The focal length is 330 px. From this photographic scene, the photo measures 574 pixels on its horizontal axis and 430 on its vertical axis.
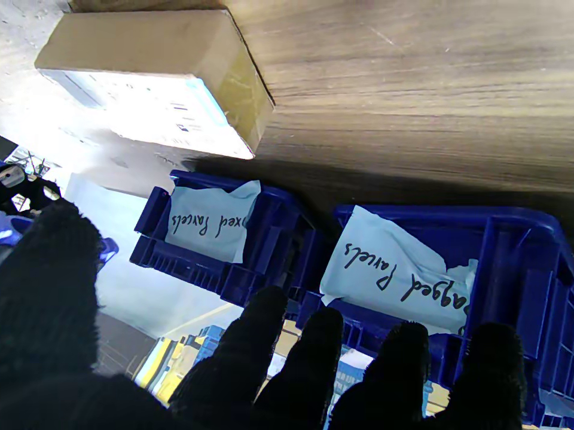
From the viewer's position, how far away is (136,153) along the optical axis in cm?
49.2

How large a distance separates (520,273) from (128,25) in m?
0.30

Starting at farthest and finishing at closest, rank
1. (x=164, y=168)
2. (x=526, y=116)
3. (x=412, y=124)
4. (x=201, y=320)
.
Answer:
(x=201, y=320) → (x=164, y=168) → (x=412, y=124) → (x=526, y=116)

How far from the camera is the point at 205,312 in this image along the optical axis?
2.396 feet

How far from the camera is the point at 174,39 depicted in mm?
176

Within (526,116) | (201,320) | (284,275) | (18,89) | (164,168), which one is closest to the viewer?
(526,116)

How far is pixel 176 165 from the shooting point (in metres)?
0.48

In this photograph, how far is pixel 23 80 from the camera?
0.37 m

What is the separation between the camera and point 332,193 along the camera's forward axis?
364mm

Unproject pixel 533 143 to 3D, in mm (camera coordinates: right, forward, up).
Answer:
(140, 183, 41)

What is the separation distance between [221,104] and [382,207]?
7.41 inches

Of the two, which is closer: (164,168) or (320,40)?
(320,40)

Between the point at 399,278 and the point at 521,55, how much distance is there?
0.626 ft

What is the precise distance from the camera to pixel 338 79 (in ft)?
0.63

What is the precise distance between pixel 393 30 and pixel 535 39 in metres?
0.06

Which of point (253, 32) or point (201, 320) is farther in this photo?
point (201, 320)

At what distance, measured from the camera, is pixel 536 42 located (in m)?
0.13

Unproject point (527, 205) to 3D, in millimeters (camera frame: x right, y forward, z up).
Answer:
(183, 244, 7)

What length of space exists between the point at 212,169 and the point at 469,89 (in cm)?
33.3

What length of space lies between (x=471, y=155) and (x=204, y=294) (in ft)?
2.16

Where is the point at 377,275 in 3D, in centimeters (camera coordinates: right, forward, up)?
(8.3, 29.8, -5.6)

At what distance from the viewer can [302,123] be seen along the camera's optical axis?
25.1 centimetres

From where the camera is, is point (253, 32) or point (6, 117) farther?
point (6, 117)
